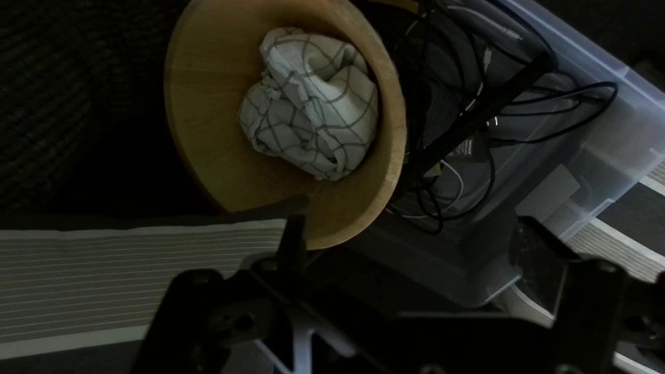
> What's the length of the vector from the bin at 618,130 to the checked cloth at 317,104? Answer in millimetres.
408mm
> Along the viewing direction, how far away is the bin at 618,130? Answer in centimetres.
51.4cm
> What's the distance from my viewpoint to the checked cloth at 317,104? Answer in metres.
0.452m
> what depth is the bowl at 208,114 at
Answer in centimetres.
50.5cm
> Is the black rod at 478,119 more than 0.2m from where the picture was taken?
yes
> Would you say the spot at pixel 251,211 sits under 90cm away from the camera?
yes
